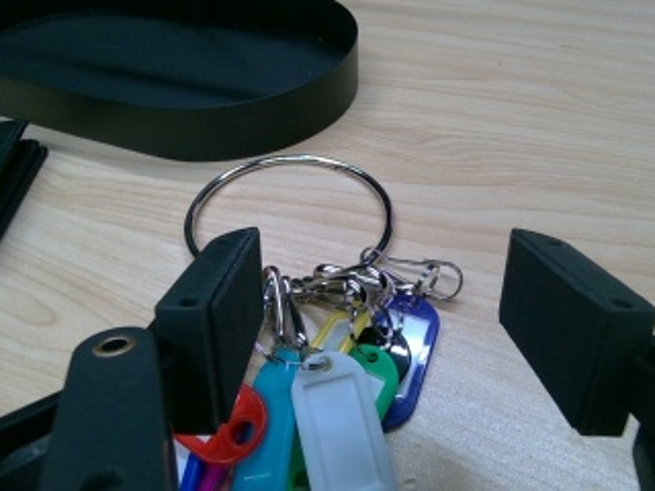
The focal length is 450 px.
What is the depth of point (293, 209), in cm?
19.5
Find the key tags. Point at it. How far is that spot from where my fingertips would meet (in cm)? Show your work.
Where the fingertips would meet: at (382, 279), depth ≈ 11.2 cm
Key tags: at (340, 404), depth ≈ 11.9 cm
Forward = object depth − fingertip depth = 11.9 − 11.2 = 0.7 cm
Right of the fingertips ≈ -1.0 cm
Down from the fingertips ≈ 3.4 cm
Total distance = √(forward² + right² + down²) = √(0.7² + (-1.0)² + 3.4²) = 3.6 cm
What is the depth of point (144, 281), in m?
0.171
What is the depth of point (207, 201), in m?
0.201
